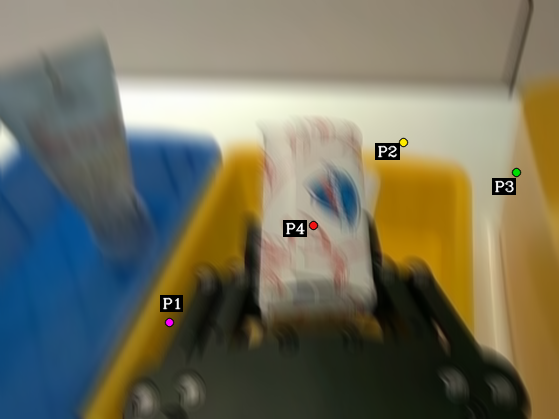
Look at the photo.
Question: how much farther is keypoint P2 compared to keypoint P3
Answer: 6.3 inches

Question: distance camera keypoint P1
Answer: 10.8 inches

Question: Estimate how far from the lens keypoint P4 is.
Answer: 5.4 inches

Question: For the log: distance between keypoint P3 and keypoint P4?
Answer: 8.4 inches

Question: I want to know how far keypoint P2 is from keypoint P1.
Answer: 11.5 inches

